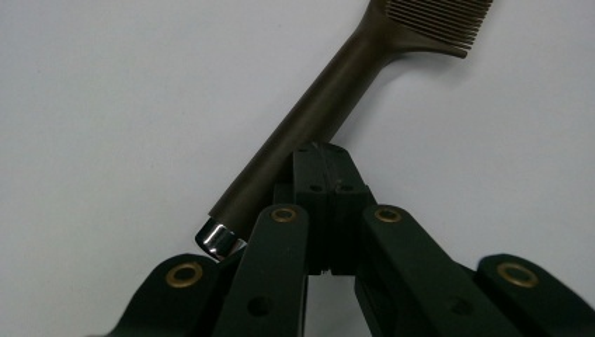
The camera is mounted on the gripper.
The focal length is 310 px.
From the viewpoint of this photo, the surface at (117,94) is 14.7 cm away.
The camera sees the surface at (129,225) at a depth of 12.0 cm.
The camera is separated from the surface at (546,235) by 9.9 cm.
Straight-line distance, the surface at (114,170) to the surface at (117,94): 4.1 cm.
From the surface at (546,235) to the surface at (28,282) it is 18.7 cm.
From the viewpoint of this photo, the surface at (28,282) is 11.6 cm away.
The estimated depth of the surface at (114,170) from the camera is 13.1 cm.
